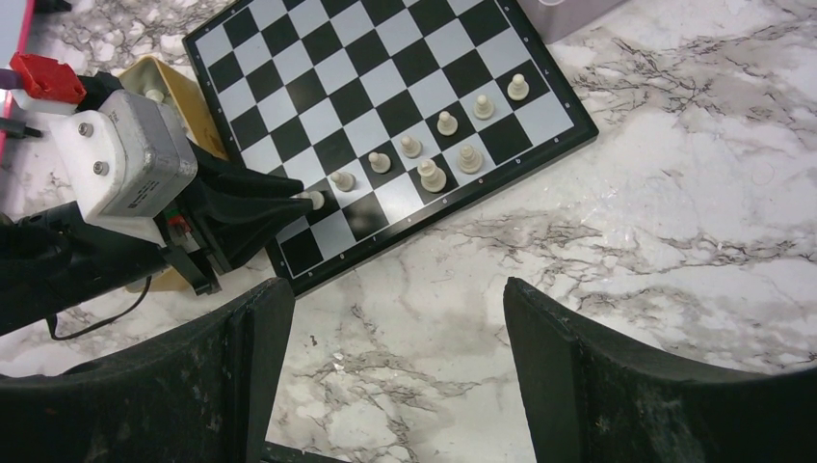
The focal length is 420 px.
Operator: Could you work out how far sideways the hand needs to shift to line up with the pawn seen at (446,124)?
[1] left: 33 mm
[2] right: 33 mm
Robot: 2
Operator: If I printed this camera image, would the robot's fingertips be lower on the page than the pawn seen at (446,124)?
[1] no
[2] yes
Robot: 2
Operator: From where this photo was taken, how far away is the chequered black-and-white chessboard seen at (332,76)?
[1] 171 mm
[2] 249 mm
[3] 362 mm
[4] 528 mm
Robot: 3
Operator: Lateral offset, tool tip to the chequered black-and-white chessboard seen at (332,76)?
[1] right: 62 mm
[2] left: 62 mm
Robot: 2
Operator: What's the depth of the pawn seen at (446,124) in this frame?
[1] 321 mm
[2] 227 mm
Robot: 1
